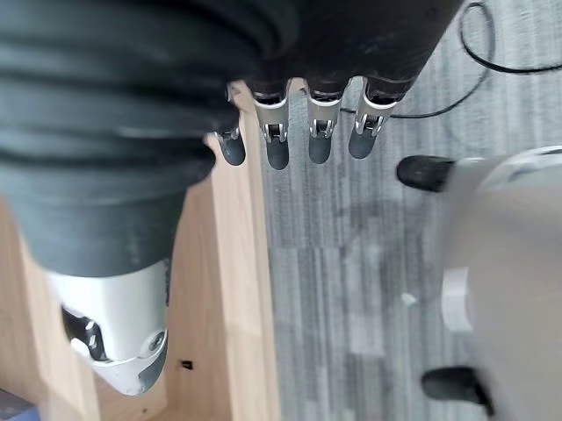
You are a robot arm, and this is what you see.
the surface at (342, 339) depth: 26.3 in
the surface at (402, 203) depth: 23.3 in
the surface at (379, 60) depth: 2.9 in
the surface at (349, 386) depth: 26.3 in
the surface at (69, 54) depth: 1.4 in
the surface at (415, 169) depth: 22.1 in
